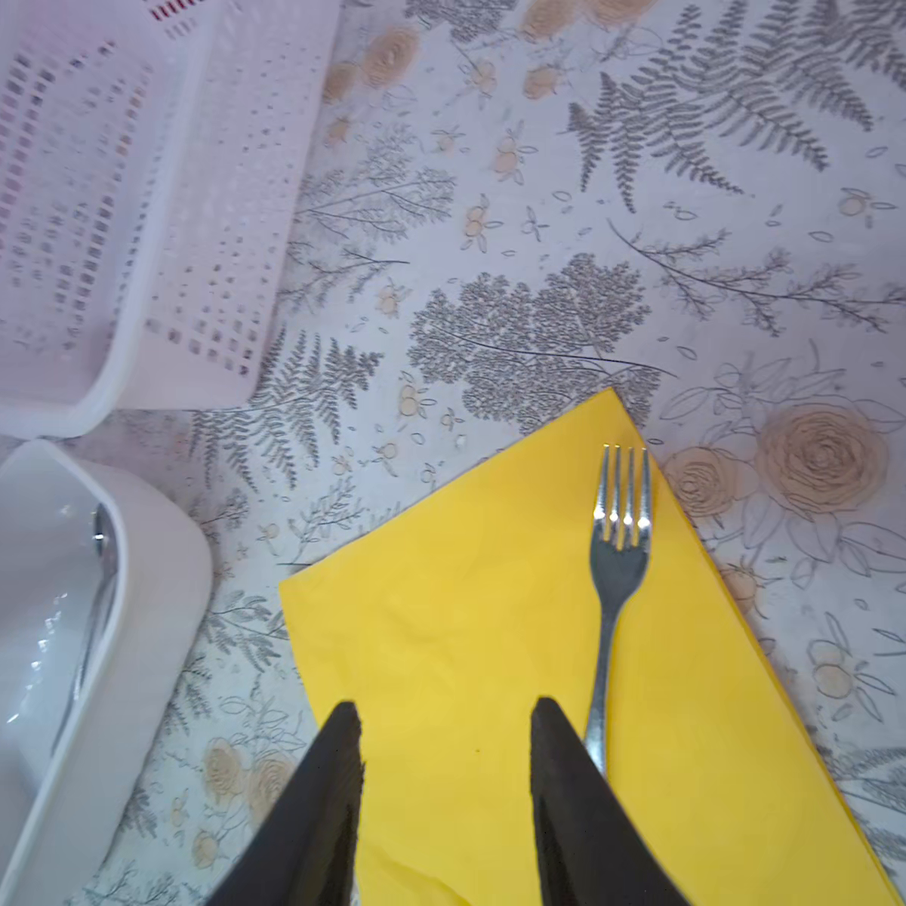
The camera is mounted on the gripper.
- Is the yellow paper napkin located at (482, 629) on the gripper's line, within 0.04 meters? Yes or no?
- no
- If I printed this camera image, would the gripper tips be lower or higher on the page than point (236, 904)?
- higher
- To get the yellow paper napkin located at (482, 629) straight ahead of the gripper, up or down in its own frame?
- down
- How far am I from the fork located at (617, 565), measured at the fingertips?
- roughly 0.132 meters
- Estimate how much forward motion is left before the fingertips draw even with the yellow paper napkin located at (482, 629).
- roughly 0.105 meters
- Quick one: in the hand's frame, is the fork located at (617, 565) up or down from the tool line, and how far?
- down: 0.047 meters
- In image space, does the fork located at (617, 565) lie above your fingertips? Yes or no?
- yes
